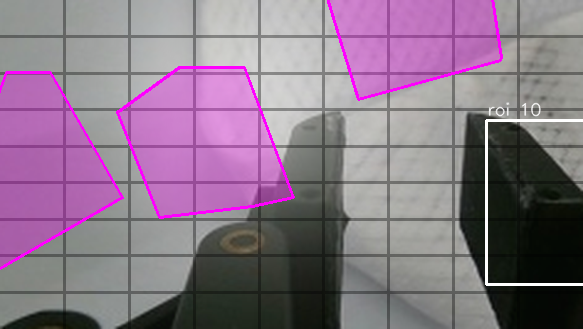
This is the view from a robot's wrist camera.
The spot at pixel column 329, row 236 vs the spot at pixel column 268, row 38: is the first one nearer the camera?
Yes.
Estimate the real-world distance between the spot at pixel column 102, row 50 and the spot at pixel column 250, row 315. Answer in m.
~0.127 m.
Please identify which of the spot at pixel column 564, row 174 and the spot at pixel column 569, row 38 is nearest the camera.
The spot at pixel column 564, row 174.
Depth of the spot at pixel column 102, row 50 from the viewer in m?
~0.166 m.
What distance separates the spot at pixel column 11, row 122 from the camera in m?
~0.152 m.
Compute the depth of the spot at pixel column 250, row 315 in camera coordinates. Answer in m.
~0.062 m.
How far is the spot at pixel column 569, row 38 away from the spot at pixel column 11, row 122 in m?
~0.202 m.
